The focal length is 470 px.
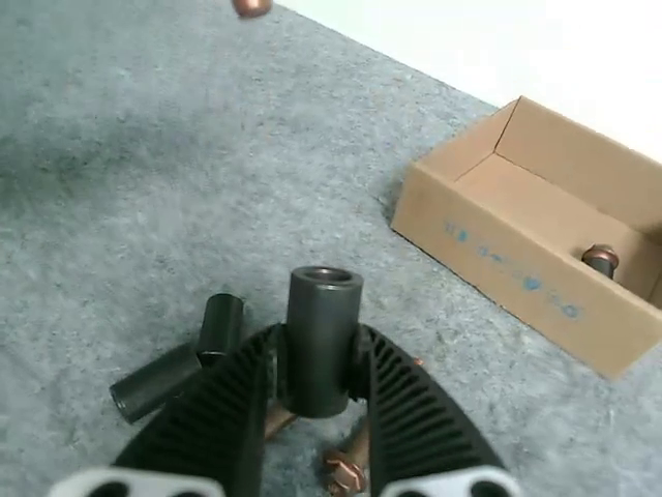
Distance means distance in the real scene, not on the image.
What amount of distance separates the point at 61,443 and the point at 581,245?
0.311 metres

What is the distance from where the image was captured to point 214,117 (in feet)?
1.166

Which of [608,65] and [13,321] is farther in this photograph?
[608,65]

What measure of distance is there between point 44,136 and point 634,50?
17.00 inches

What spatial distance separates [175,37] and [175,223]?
0.254 m

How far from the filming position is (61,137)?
0.310 metres

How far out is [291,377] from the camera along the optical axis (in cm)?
12.0

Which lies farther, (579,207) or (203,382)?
(579,207)

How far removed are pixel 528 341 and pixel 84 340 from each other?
0.220 metres

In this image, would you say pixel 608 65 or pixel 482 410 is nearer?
pixel 482 410

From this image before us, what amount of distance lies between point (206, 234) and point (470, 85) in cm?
31.2

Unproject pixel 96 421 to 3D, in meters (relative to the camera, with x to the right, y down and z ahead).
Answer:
(-0.098, 0.069, 0.187)

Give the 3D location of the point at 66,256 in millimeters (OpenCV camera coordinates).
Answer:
(-143, 4, 242)

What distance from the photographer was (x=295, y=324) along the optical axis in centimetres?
11.8

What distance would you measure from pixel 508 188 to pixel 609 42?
147mm

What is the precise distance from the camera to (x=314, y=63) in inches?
17.65

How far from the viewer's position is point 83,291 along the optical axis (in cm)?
22.9

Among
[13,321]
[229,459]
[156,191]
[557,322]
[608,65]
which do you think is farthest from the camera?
[608,65]

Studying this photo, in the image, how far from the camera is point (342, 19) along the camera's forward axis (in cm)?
50.1

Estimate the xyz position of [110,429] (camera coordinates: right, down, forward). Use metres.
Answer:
(-0.093, 0.072, 0.186)

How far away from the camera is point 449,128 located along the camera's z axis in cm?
40.3

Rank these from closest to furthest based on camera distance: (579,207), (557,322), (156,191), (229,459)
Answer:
(229,459)
(557,322)
(156,191)
(579,207)

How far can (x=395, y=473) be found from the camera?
0.079 meters
